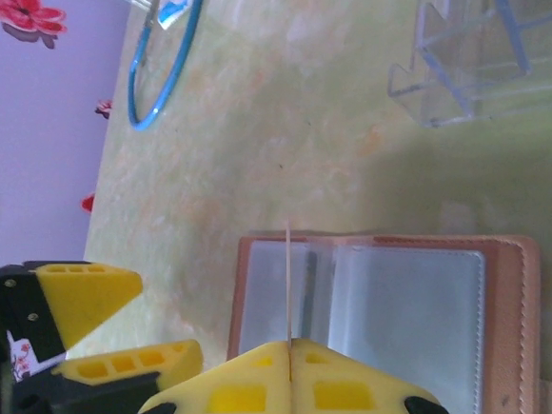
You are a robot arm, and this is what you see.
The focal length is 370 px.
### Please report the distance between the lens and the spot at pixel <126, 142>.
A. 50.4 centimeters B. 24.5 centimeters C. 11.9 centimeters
A. 50.4 centimeters

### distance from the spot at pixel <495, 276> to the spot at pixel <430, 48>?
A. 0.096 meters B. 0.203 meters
A. 0.096 meters

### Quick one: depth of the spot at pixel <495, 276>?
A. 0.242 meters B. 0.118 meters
B. 0.118 meters

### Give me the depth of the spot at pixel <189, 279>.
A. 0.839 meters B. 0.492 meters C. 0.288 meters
C. 0.288 meters

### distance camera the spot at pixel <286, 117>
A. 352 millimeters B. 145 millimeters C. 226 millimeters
C. 226 millimeters

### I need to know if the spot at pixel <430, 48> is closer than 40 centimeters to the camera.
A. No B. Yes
B. Yes

